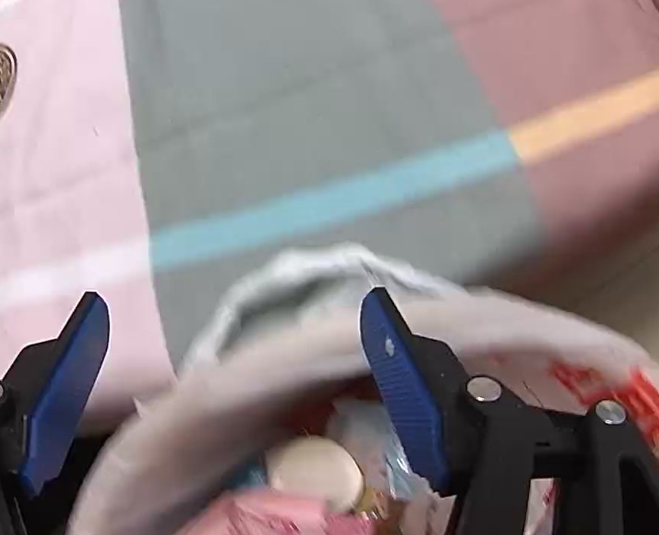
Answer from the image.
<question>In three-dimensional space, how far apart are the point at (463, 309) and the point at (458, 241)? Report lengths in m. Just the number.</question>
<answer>0.028</answer>
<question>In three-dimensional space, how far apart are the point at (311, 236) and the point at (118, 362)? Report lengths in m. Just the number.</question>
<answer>0.093</answer>
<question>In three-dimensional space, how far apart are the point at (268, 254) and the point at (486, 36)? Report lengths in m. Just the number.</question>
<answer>0.135</answer>
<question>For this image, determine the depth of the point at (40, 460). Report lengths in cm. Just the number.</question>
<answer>6.5</answer>
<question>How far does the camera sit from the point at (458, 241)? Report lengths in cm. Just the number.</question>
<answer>17.1</answer>
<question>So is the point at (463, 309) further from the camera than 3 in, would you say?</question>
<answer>Yes</answer>
